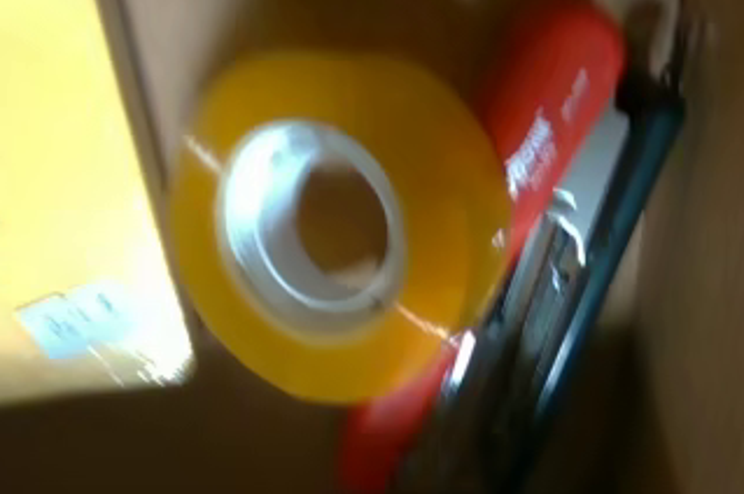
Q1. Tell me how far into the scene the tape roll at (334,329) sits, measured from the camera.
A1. 12.8 cm

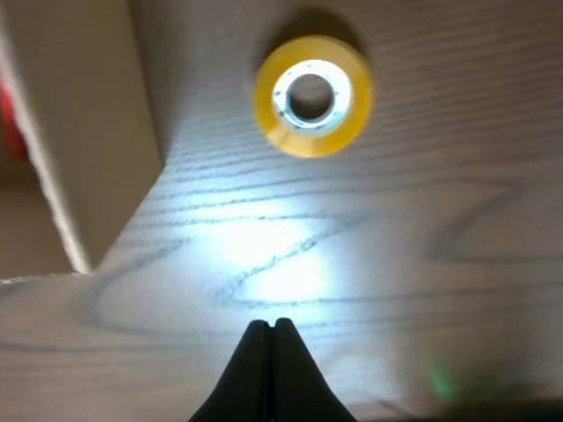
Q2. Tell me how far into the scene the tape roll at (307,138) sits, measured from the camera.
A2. 18.8 cm

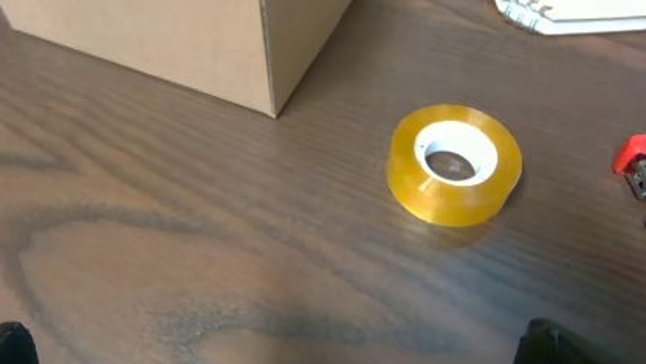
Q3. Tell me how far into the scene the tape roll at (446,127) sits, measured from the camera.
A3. 22.9 cm

